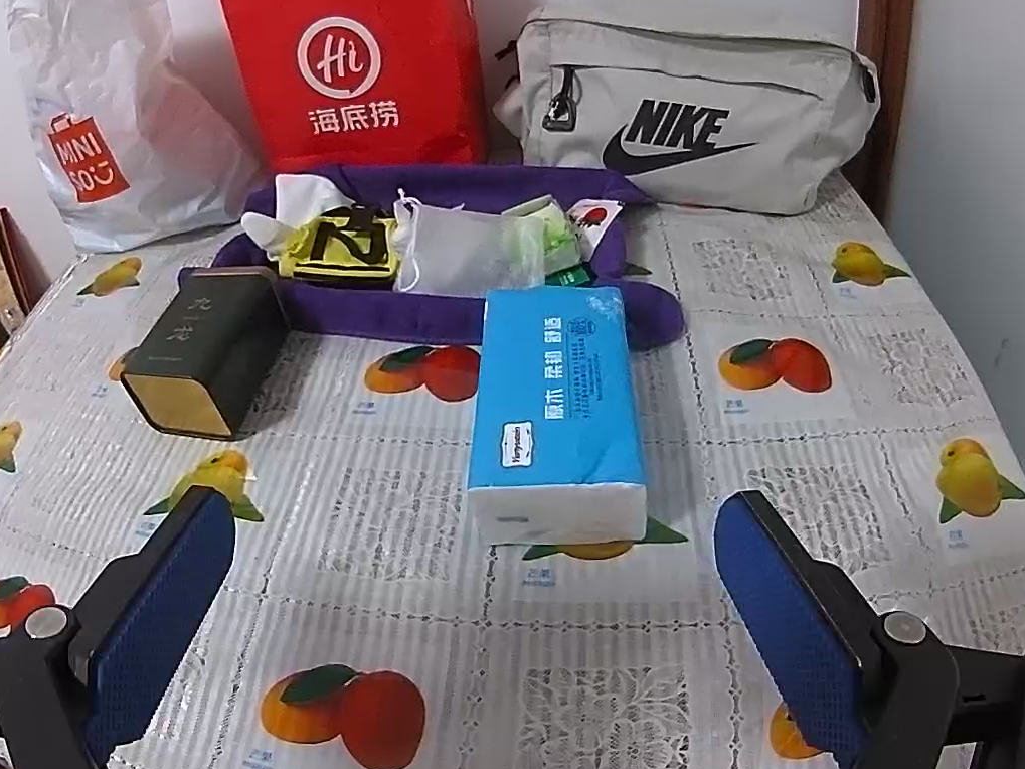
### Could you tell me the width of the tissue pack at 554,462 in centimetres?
8.4 centimeters

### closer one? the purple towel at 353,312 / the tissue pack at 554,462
the tissue pack

